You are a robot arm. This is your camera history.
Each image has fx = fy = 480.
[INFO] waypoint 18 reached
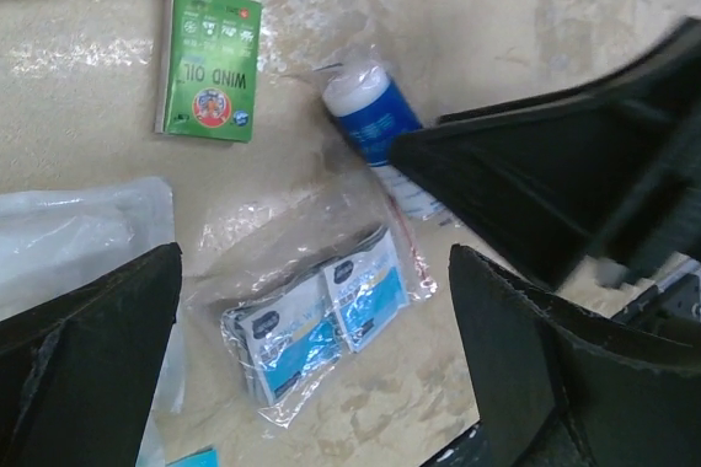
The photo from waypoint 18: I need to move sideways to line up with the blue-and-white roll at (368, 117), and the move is 2.1 centimeters right.
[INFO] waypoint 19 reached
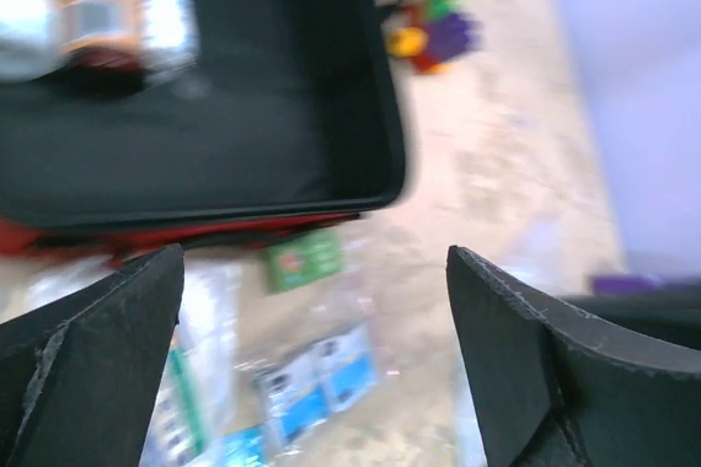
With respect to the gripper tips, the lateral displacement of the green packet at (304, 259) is 1.6 centimeters left.
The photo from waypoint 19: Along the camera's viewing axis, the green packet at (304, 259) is 33.1 centimeters out.
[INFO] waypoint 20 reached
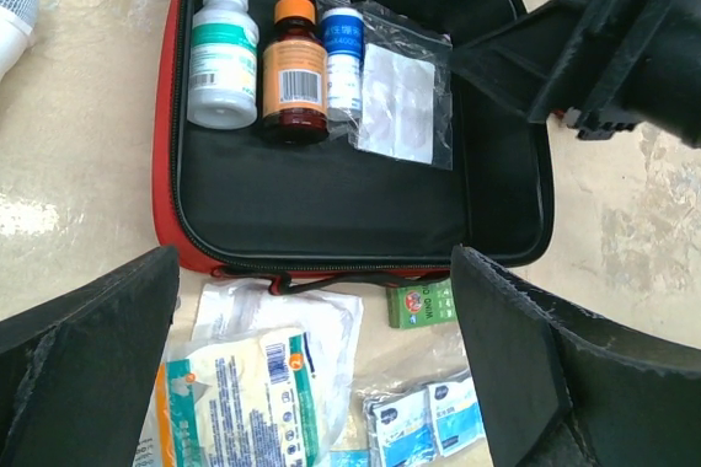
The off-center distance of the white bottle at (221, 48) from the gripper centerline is 6.2 centimeters left.
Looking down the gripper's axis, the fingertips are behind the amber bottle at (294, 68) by 17.5 centimeters.
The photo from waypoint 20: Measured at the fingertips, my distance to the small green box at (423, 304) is 22.4 centimeters.
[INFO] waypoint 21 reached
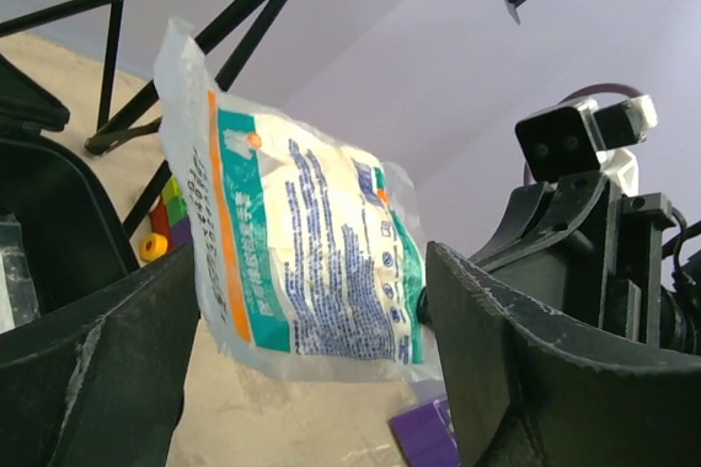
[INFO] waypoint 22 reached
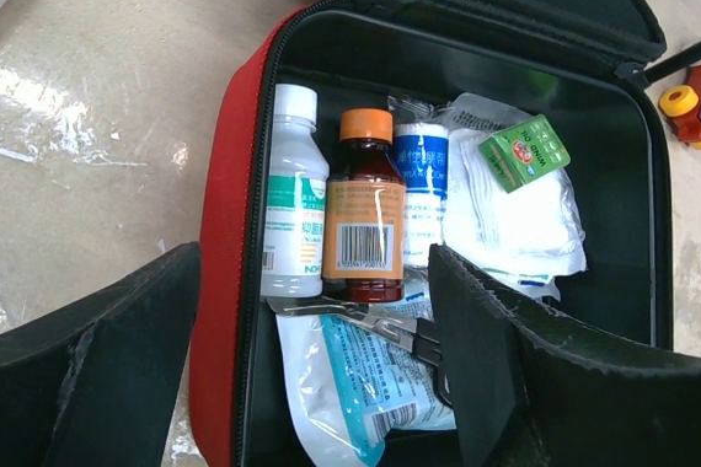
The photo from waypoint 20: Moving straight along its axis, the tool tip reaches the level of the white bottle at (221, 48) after 16.9 centimeters.
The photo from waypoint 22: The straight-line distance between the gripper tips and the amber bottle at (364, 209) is 9.3 centimeters.
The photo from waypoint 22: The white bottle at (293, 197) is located 7.6 centimeters from the end effector's fingertips.
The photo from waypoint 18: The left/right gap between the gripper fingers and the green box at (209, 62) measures 4.1 centimeters left.
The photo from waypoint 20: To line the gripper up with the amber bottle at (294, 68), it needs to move 2.0 centimeters left.
